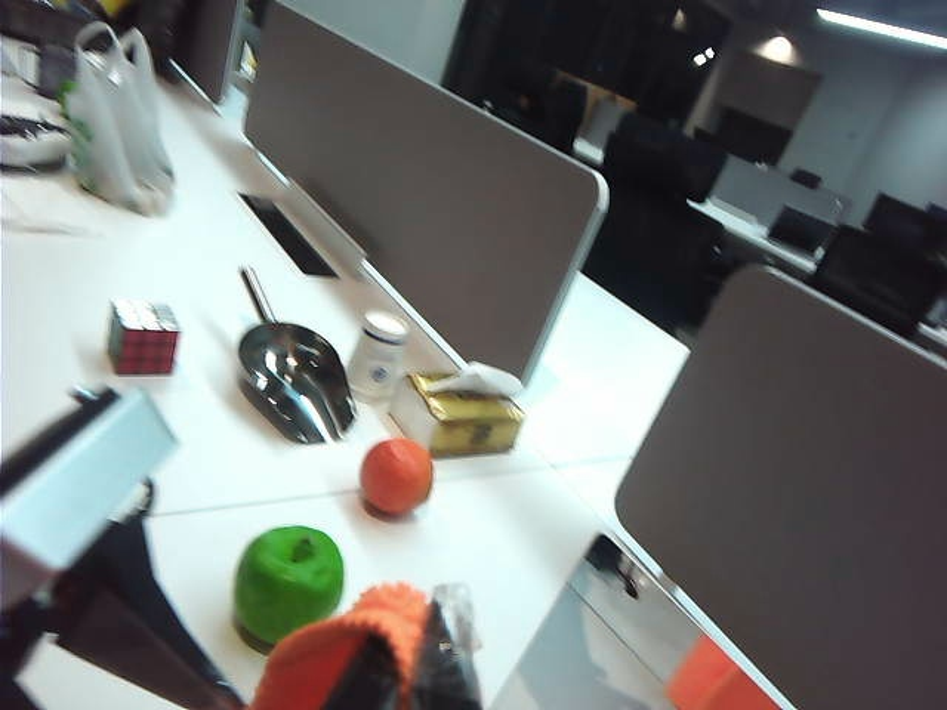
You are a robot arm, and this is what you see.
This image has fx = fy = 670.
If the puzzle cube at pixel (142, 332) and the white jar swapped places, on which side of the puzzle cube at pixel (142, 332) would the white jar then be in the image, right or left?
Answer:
left
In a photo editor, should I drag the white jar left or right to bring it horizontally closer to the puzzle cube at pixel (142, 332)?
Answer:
left
